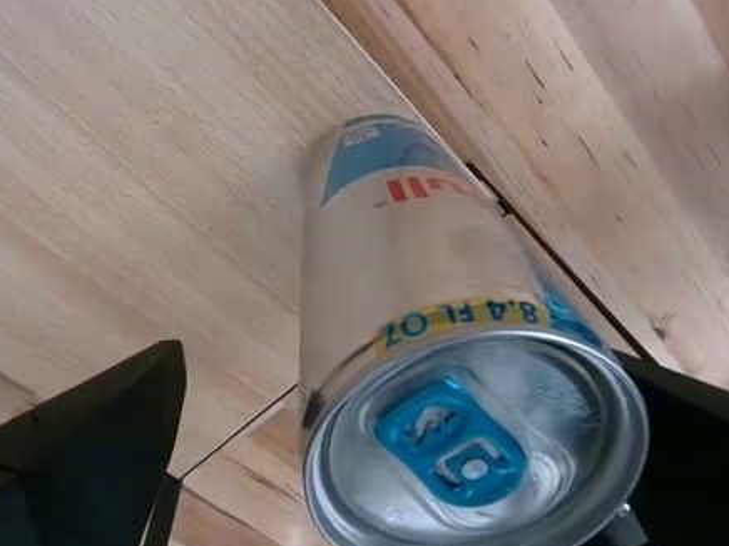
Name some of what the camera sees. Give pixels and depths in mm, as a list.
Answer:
- slim silver-and-blue can (442,304): 78 mm

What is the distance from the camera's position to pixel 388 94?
18.6 centimetres

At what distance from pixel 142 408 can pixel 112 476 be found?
0.45 inches

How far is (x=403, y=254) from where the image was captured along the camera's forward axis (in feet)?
0.304

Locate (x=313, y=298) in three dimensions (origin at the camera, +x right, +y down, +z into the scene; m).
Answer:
(-0.010, 0.005, 0.105)

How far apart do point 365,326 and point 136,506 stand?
0.153 ft

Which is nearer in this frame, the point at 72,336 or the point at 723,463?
the point at 723,463

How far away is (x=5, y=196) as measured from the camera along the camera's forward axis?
18.8 cm

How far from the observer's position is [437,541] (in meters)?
0.088

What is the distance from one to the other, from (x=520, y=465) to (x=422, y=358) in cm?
2.4

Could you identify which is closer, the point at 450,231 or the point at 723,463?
the point at 723,463

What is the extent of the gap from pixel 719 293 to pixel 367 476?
0.939 ft

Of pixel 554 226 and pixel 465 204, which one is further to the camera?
pixel 554 226

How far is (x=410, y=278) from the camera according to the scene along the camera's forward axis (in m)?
0.086

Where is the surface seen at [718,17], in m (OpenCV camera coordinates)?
(0.146, -0.106, 0.227)

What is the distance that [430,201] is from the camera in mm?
110

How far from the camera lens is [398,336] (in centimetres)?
7.5

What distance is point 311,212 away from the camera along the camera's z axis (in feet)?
0.480
